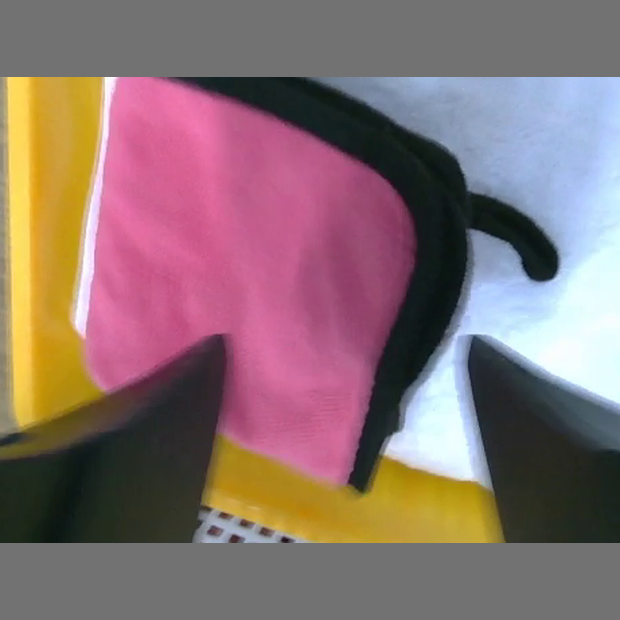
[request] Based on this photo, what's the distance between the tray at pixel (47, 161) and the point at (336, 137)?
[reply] Around 0.127m.
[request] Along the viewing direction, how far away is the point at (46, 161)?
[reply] Around 0.215m.
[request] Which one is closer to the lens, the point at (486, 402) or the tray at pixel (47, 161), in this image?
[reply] The point at (486, 402).
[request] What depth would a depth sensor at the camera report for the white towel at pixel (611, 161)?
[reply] Around 0.171m.
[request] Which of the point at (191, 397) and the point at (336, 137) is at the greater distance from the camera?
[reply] The point at (336, 137).
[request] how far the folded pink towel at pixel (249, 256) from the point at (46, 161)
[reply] Around 0.099m.
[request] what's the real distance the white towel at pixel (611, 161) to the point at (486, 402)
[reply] Around 0.111m.
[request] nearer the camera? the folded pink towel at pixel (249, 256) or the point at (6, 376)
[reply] The folded pink towel at pixel (249, 256).
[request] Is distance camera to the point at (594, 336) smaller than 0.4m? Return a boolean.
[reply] True
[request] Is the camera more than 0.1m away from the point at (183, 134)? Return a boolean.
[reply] True
